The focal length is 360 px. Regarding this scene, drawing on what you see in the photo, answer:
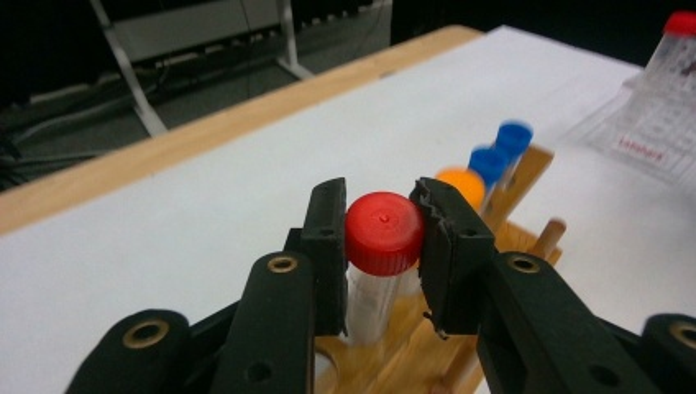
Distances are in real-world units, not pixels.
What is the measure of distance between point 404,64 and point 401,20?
1074 millimetres

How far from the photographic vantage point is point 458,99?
441mm

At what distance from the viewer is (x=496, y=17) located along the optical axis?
1242 millimetres

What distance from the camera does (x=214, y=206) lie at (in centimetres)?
31.3

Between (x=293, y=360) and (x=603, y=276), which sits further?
(x=603, y=276)

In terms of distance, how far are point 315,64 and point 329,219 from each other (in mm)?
1969

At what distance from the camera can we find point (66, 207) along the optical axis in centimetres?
33.7

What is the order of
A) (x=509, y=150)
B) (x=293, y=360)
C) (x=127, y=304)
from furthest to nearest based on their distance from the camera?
(x=127, y=304) > (x=509, y=150) > (x=293, y=360)

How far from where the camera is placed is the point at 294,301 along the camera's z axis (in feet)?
0.199

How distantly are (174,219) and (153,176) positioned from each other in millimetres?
68

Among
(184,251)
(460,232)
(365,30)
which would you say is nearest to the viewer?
(460,232)

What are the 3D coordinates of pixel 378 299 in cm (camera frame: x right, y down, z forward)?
(0.9, 2.8, 9.8)

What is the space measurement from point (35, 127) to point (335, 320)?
1.970 metres

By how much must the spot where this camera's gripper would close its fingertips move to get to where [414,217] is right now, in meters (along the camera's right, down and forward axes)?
(0.006, -0.001, -0.023)

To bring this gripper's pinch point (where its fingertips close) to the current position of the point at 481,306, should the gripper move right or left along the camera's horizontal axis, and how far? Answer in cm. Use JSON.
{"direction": "right", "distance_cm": 1.8}

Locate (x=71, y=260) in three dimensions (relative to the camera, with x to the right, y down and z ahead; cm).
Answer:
(-21.2, 4.9, 27.2)

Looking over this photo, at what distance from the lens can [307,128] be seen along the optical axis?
1.301 ft

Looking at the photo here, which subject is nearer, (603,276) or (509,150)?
(509,150)

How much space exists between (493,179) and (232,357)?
0.469ft

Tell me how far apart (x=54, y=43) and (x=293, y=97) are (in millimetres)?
1764

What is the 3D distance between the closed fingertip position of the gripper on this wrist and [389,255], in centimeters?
3.0

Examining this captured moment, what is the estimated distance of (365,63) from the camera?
0.564 m

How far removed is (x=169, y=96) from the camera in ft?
5.543

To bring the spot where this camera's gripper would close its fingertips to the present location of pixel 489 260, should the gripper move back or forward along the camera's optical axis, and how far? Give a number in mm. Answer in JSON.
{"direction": "back", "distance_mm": 39}

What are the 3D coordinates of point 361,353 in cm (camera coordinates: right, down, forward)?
(0.6, 6.0, 13.5)

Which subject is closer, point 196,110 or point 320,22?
point 196,110

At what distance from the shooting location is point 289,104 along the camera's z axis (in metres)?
0.476
